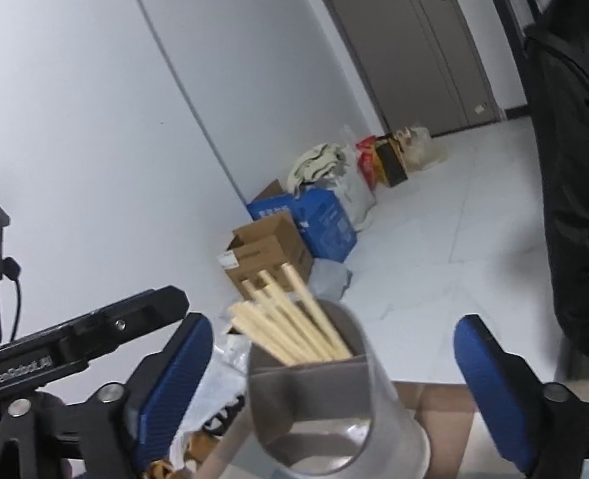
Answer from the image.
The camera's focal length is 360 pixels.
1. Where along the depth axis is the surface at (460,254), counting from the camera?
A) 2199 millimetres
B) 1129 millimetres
B
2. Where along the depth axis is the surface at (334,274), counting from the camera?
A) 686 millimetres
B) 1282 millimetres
B
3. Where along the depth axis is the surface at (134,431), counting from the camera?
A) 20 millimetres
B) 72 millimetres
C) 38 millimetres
B
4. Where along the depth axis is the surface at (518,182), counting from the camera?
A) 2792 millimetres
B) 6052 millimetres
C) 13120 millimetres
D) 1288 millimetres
D
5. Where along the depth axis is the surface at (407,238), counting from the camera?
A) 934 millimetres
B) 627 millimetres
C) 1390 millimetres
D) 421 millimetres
C
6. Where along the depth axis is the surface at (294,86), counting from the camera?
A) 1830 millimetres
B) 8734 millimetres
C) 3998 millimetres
A
